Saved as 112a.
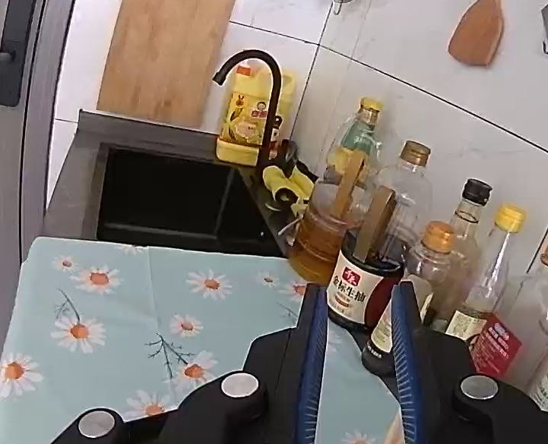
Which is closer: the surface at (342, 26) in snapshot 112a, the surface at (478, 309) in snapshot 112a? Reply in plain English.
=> The surface at (478, 309) in snapshot 112a is in front.
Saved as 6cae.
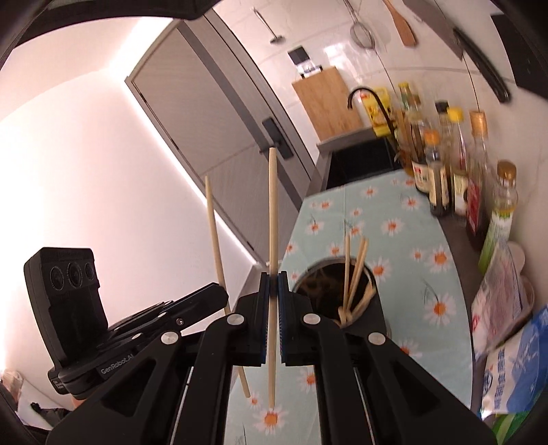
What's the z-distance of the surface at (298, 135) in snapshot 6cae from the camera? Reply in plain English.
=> About 1128 mm.
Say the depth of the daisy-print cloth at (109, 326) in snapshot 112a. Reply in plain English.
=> 506 mm, roughly.
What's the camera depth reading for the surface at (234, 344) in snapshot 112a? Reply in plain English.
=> 541 mm from the camera.
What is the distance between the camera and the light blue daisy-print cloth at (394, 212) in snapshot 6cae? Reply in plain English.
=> 477 mm.
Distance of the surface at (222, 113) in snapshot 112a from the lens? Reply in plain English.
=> The camera is 1108 mm from the surface at (222, 113) in snapshot 112a.
